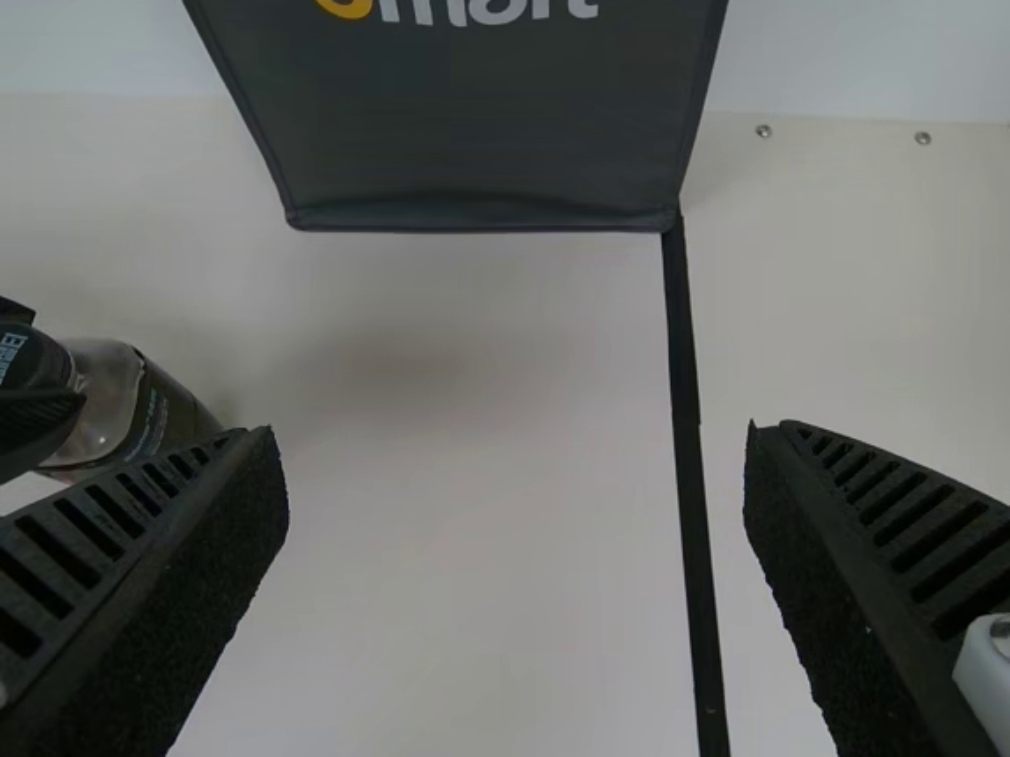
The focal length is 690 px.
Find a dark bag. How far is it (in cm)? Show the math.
Location: (409, 104)
Edges: (238, 103), (701, 103)
Span in pixels = 701 - 238 = 463 px
Actual span ~ 28.8 cm
Distance from the camera = focal length * actual span / span in pixels = 690 * 28.8 / 463 = 42.9 cm
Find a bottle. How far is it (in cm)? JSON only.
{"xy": [131, 412], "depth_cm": 34.8}
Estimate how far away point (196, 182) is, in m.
0.540
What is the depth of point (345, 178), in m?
0.481
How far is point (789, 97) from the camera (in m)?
0.587
